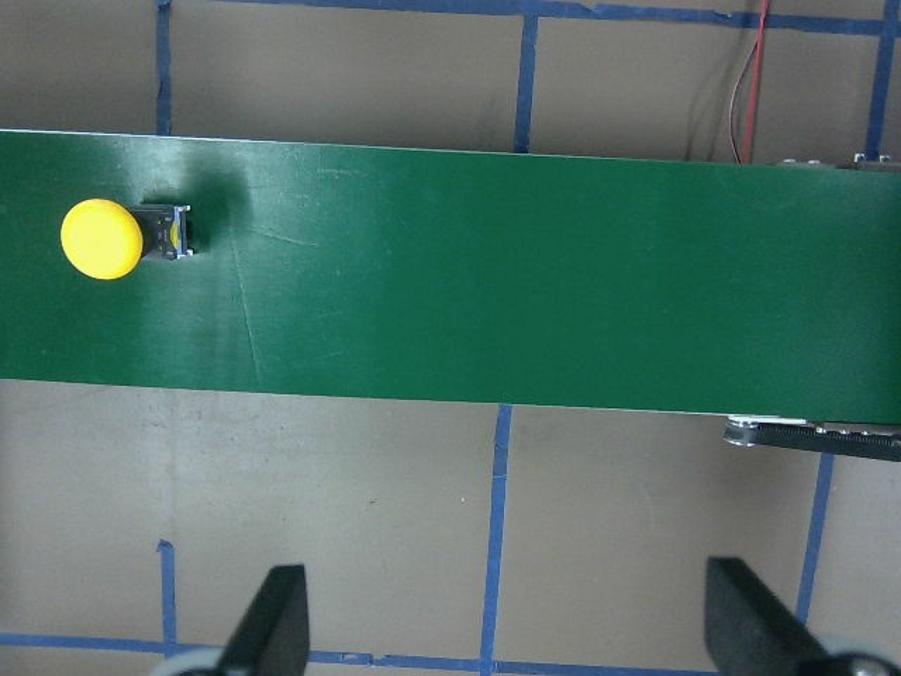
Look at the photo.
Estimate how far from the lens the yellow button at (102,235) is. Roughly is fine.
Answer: ~33 cm
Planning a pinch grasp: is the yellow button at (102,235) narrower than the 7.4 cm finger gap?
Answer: Yes
